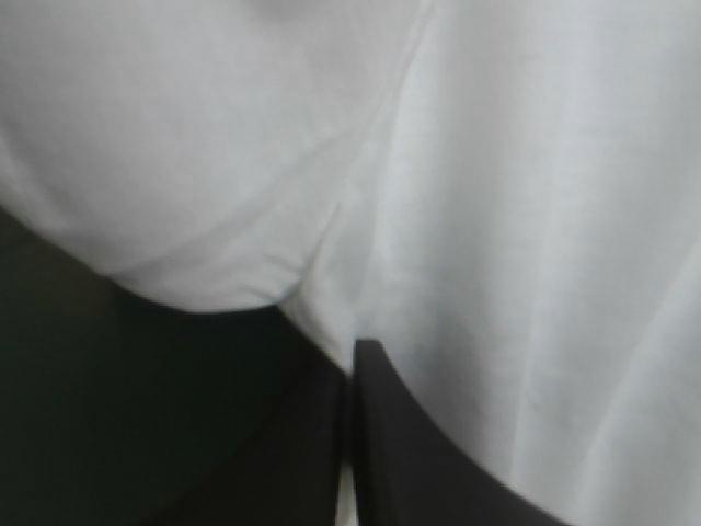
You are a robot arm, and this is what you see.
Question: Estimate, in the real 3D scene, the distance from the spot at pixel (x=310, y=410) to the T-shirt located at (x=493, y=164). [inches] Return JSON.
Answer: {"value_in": 2.4}

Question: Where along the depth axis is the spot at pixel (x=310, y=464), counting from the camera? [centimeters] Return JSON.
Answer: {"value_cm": 7.1}

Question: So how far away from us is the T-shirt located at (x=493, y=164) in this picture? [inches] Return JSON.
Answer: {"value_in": 4.4}

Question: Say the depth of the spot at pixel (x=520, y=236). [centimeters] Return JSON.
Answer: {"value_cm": 11.6}

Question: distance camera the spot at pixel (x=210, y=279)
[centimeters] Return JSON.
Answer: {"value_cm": 10.7}

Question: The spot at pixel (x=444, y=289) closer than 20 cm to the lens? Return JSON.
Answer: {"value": true}

